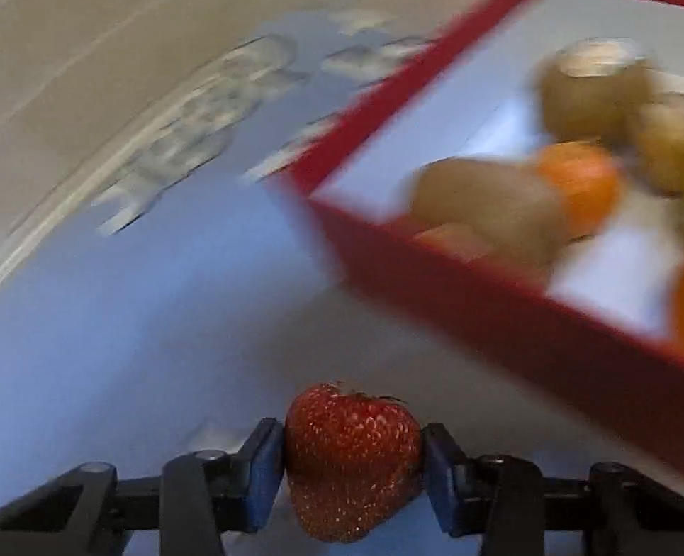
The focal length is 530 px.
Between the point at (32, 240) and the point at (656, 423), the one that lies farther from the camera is the point at (32, 240).
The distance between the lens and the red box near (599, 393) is 13.5 cm.
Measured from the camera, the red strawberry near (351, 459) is 11.7 cm away.
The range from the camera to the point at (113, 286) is 30.0 cm.
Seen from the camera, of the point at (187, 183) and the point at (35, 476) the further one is the point at (187, 183).
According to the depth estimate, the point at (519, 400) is 17.7 cm from the camera.
